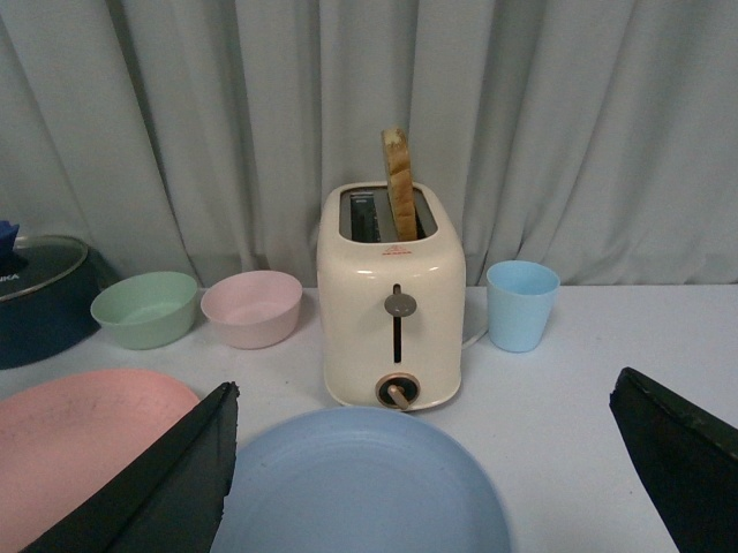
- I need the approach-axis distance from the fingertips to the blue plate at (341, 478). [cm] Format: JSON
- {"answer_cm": 16.4}
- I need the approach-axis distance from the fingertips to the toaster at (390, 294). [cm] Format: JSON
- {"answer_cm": 23.1}
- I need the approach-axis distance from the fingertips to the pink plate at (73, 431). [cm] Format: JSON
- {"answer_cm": 21.3}
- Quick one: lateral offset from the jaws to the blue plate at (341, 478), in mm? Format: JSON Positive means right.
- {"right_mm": -31}
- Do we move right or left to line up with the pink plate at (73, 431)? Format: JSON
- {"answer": "left"}
